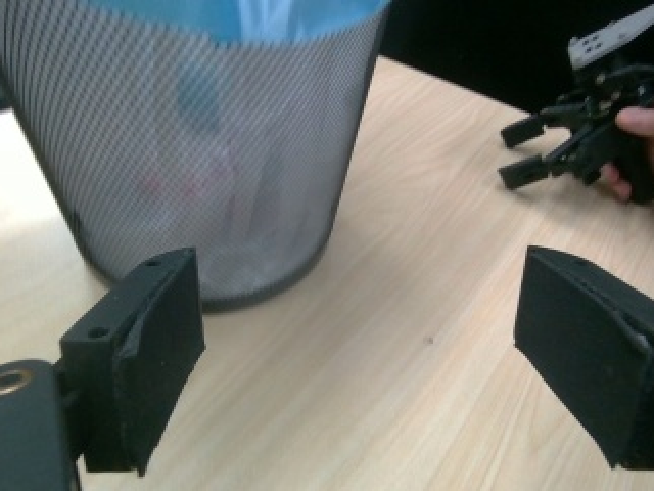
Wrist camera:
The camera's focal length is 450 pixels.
Query: What's the range from the camera to the point at (460, 291)?
Result: I'd estimate 326 mm.
Query: Which sits further from the lens, the point at (144, 117) or the point at (211, 350)?
Result: The point at (211, 350) is further.
Query: If you stretched a string from the point at (115, 465) straight to the point at (460, 291), how long would it be?
Result: Roughly 289 mm.
Query: So how far away from us is the point at (123, 29) in this picture?
Result: 157 mm or so.
Query: Ranking the point at (587, 95) and the point at (293, 365) by distance from the camera, which comes out farther?
Result: The point at (587, 95) lies farther out.
